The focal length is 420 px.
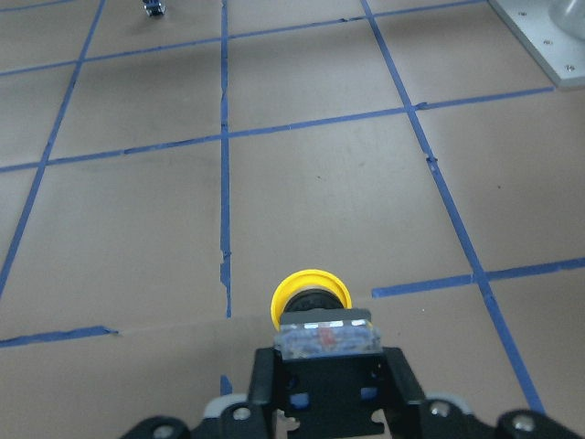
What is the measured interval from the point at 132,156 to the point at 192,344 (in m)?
0.28

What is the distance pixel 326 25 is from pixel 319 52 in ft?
0.26

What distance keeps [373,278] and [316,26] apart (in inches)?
18.78

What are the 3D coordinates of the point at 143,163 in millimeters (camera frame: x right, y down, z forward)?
(-192, -74, 538)

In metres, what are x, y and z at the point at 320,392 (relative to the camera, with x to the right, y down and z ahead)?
(0.007, 0.050, 0.124)

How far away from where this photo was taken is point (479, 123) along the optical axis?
52.0 centimetres

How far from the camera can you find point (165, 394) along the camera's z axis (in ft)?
1.18

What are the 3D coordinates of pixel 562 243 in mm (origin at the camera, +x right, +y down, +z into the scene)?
(258, 22, 408)

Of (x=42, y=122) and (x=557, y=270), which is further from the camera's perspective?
(x=42, y=122)

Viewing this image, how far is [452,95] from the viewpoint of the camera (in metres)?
0.56

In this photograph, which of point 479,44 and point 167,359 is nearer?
point 167,359

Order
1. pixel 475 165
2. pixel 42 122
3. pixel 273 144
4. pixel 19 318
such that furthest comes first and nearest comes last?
pixel 42 122
pixel 273 144
pixel 475 165
pixel 19 318

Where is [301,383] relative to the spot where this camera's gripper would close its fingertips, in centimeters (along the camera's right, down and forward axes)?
(-1.0, -0.5, -2.4)

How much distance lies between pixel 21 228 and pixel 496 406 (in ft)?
1.70

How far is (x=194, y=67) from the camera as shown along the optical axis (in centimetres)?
65.7

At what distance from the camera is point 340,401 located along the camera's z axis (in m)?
0.13

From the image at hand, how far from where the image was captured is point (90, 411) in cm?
35.7

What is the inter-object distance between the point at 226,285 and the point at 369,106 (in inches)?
12.08

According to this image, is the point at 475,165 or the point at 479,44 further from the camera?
the point at 479,44

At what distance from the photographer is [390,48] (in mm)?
636

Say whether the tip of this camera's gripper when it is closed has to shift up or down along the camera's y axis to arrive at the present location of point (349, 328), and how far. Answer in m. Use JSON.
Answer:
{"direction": "up", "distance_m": 0.020}

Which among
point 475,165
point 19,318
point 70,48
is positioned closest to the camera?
point 19,318

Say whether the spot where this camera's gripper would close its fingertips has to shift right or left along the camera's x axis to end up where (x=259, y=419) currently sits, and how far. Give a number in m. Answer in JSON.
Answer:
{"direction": "left", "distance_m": 0.022}

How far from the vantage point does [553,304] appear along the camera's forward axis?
0.37 meters

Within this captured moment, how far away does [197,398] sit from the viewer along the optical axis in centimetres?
35.5

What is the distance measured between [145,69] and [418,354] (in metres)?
0.58

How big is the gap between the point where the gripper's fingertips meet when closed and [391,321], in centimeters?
23.3
